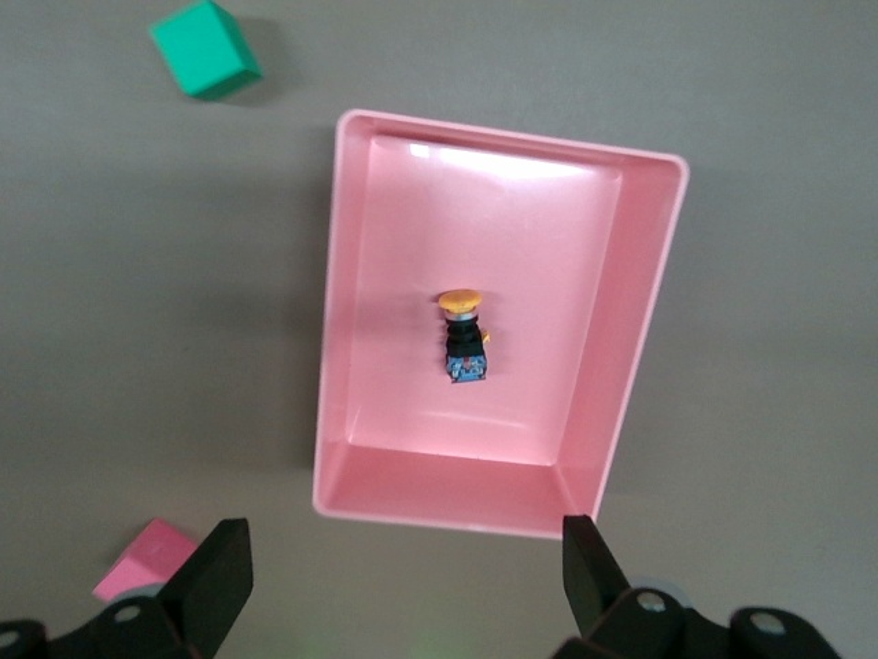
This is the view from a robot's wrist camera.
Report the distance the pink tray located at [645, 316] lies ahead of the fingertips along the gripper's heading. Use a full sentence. Along the tool axis, the pink tray located at [645, 316] sits beyond the tool tip by 23.6 cm.
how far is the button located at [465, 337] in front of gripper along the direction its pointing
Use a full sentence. To be level with the button located at [465, 337], the gripper must still advance 30.9 cm.
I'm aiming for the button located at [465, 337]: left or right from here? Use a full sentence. To grasp the button located at [465, 337], the jaws have to slide right.
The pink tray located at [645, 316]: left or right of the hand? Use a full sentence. The lateral correction needed for the pink tray located at [645, 316] is to the right.
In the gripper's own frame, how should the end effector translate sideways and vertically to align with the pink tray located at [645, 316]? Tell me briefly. It's 16.4 cm right and 4.4 cm up.
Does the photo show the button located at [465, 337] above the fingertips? Yes.
